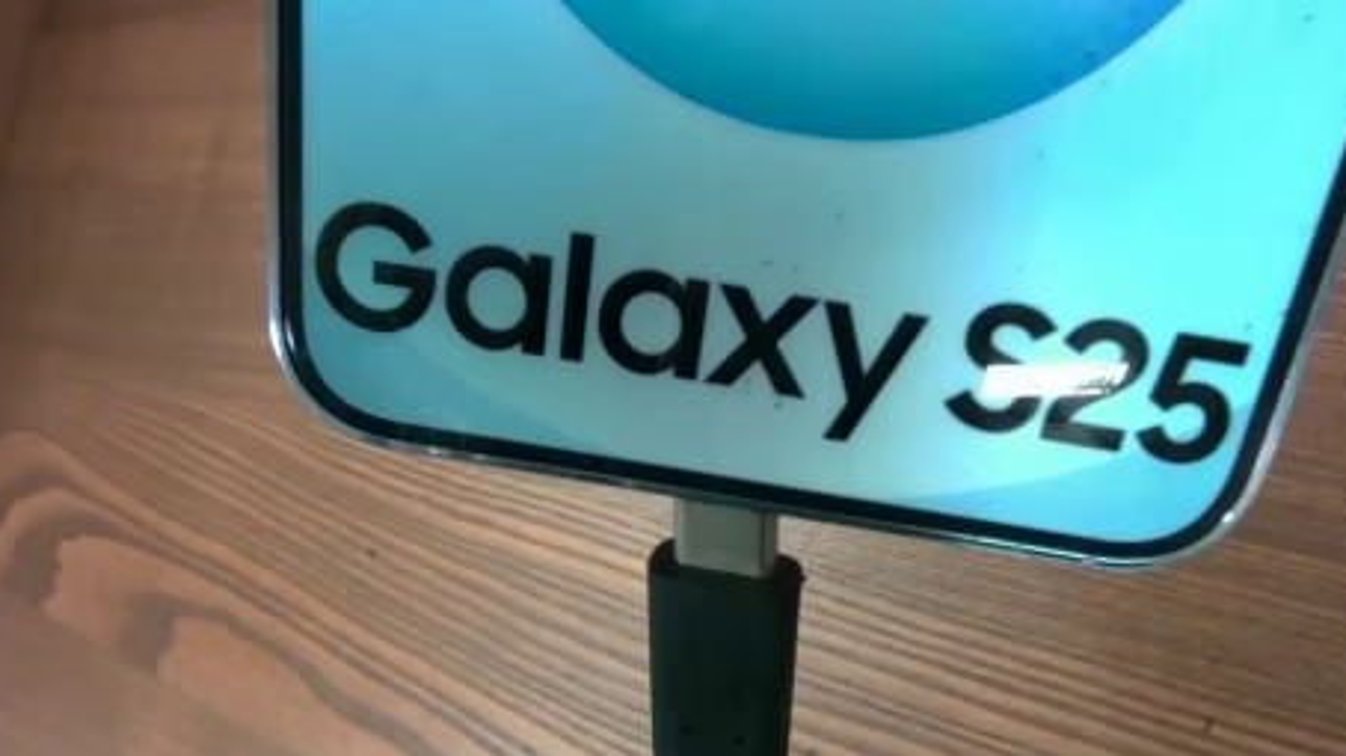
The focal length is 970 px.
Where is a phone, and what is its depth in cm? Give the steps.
Position in the image: (834, 235)
Endpoints: (277, 259), (1338, 259)
Span in pixels = 1338 - 277 = 1061 px
Real span ≈ 7.0 cm
Depth = focal length · real span / span in pixels = 970 · 7.0 / 1061 = 6.4 cm
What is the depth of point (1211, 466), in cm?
6.4
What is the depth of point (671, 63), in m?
0.061
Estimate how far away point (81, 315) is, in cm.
60.2
